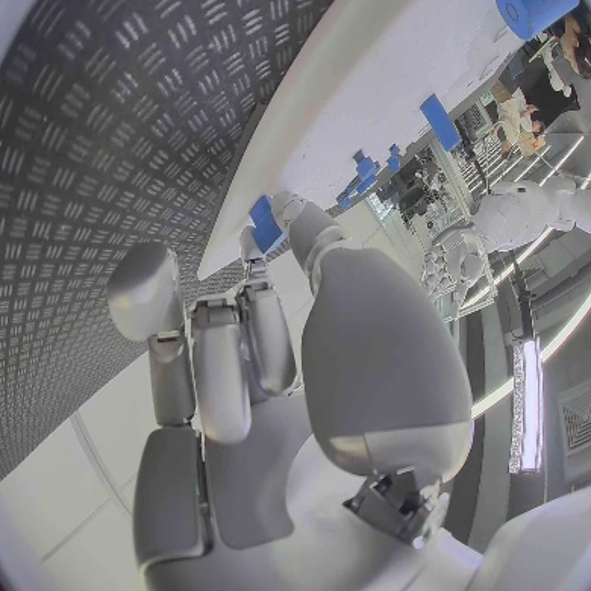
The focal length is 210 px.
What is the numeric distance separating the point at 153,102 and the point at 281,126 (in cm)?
4.9

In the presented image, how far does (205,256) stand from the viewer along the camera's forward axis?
0.151 metres

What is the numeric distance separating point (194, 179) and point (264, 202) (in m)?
0.047

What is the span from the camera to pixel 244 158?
8.7cm

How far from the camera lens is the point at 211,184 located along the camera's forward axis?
90mm

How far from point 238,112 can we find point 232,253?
5.03 inches

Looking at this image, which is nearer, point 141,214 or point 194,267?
point 141,214

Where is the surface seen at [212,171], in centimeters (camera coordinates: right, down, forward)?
(-3.9, -4.5, 8.4)

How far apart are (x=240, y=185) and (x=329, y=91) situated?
0.188 ft

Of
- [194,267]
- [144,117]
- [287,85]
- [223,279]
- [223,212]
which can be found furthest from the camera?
[223,279]

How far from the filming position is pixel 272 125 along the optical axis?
0.232 ft

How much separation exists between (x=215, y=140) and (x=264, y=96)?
24 mm

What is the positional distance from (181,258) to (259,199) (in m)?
0.065

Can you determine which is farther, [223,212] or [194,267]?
[194,267]

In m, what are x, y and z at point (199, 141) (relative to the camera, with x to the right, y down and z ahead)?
(-0.037, -0.045, 0.063)

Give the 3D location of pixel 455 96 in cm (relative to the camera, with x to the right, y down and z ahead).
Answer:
(20.4, -20.1, 15.9)

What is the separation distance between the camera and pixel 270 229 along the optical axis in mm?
119

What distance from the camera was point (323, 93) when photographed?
0.192ft

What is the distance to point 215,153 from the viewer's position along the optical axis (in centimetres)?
7.5

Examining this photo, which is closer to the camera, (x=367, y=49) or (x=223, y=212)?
(x=367, y=49)

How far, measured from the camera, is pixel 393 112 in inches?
4.02

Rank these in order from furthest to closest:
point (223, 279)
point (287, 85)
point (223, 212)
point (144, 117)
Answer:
point (223, 279) → point (223, 212) → point (287, 85) → point (144, 117)

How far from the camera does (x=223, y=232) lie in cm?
12.7
